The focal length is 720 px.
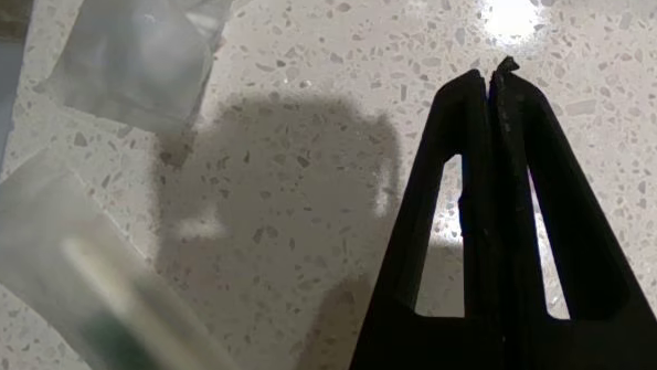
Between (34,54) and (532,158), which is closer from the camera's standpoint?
(532,158)

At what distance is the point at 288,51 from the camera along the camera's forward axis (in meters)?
0.267

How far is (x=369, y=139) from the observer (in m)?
0.263

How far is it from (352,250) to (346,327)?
2.7 centimetres

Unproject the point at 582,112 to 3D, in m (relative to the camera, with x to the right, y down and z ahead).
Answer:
(0.094, -0.027, 0.257)

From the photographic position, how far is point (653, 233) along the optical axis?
0.252m

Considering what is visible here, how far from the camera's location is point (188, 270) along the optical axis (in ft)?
0.875

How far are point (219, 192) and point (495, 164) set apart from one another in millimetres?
175

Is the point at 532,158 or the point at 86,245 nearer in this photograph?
the point at 532,158

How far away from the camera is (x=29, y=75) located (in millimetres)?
274

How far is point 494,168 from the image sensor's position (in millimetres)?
103

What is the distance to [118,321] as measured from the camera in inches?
10.06

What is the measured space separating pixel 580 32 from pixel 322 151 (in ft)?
0.349

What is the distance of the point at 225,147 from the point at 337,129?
41mm

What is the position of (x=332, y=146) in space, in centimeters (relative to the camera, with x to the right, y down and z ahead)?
(0.2, -1.5, 26.4)

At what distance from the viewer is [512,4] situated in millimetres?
261

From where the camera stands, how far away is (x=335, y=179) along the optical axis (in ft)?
0.865

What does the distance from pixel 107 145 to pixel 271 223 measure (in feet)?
0.215

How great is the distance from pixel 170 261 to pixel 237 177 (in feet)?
0.123

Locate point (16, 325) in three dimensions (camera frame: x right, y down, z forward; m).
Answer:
(-0.108, 0.048, 0.272)

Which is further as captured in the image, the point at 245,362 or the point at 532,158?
the point at 245,362
